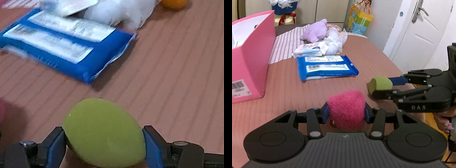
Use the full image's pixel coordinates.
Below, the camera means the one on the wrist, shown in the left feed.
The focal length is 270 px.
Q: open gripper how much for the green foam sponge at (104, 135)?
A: Somewhere near 4.5 cm.
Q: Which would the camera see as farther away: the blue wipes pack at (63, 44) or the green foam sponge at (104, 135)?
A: My answer is the blue wipes pack.
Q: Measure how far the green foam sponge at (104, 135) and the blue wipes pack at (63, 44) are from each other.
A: It comes to 12.6 cm.
